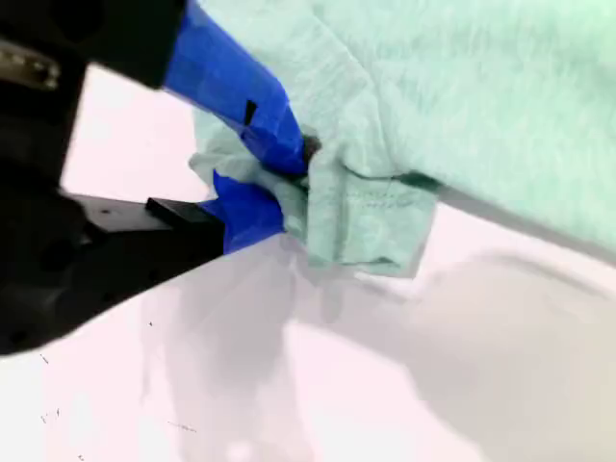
Find the depth of point column 583, row 397. In cm, please. A rough figure will do. 7
Could you work out the distance between point column 526, row 295 and point column 583, row 397? In cm, please. A rough figure will do. 2
What's the camera depth reading for point column 555, row 326? In cm, please. A rough figure will do. 7
What depth does the camera see point column 586, row 368 at? In cm, please. A rough figure will do. 7
Estimate the camera's range to point column 526, row 295. In cm, please. A rough figure will do. 7
i need the depth for point column 421, row 442
In cm, please. A rough figure will do. 8
Is point column 489, row 322 nearer than 4.5 centimetres to the camera or not? True or false? false
Give the depth of point column 572, row 398 relative to the camera. In cm, please. A rough figure will do. 7
